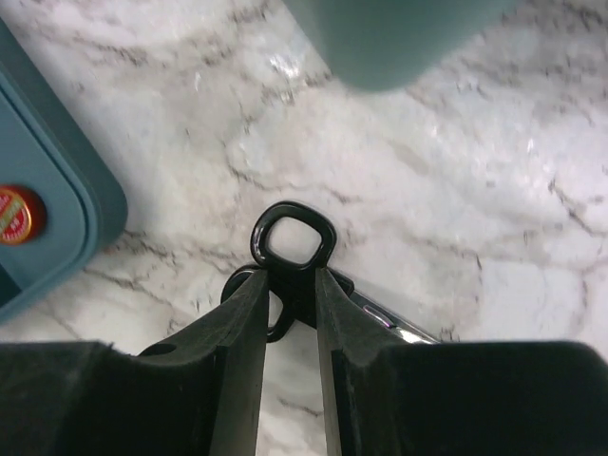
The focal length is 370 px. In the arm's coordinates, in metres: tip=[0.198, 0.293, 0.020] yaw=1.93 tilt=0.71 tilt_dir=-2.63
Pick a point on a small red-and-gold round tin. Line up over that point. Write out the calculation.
Small red-and-gold round tin: at (22, 206)
Going straight down, the gripper lands at: (293, 274)
Offset right in the picture ≈ -0.114 m
Offset up in the picture ≈ 0.030 m
Picture right, in the arm's axes = (cos(yaw), sin(yaw)) = (cos(1.93), sin(1.93)) = (-0.352, 0.936)
Picture up, in the arm's axes = (-sin(yaw), cos(yaw)) = (-0.936, -0.352)
Move = offset right × picture right + offset up × picture up = -0.114 × (-0.352, 0.936) + 0.030 × (-0.936, -0.352) = (0.012, -0.117) m
Target = tip + move = (0.198, 0.293) + (0.012, -0.117) = (0.210, 0.176) m
Distance to move = √(0.012² + (-0.117)²) = 0.118 m
Lined up to begin with (within 0.02 m)? 0.118 ≥ 0.02, so no
